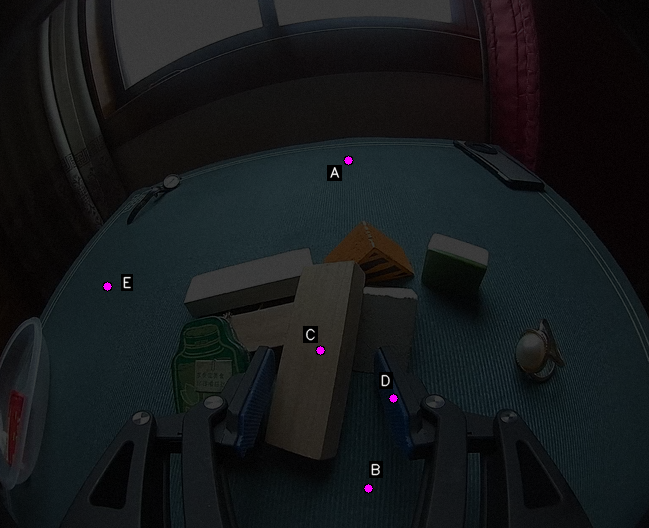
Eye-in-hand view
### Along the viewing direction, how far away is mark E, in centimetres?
~21.9 centimetres

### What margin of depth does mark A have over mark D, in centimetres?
~25.4 centimetres

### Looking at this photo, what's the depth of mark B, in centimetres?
~8.2 centimetres

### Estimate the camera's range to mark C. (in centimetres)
~10.5 centimetres

